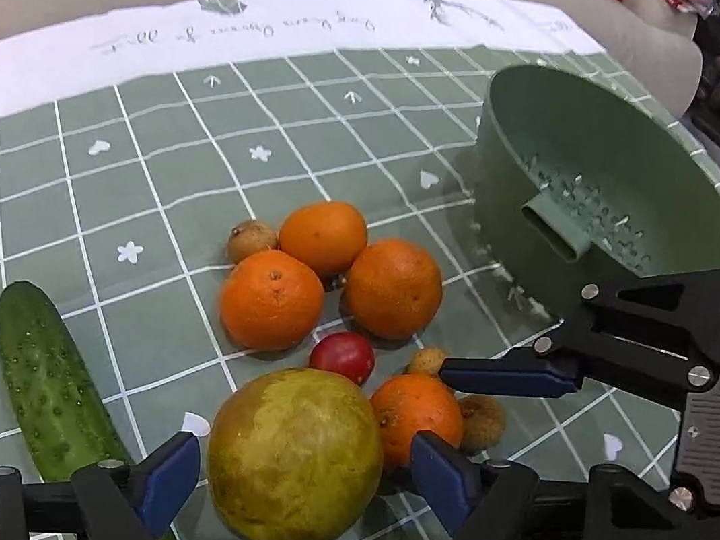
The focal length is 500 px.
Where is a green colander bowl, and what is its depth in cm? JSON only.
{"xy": [659, 141], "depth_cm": 28.2}
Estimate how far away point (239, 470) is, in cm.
15.3
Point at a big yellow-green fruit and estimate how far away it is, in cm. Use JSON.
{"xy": [296, 458], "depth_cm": 15.1}
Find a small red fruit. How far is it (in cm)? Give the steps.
Location: (343, 357)
Endpoints: (316, 344), (375, 365)
Size in the image = √((375 − 316)² + (365 − 344)²) = 63 px
True size ≈ 2.8 cm
Distance from the camera = focal length × true size ÷ size in the image = 500 × 2.8 ÷ 63 = 22.2 cm
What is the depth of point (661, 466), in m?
0.22
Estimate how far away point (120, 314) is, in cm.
23.2
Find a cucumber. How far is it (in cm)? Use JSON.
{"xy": [54, 384], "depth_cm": 17.4}
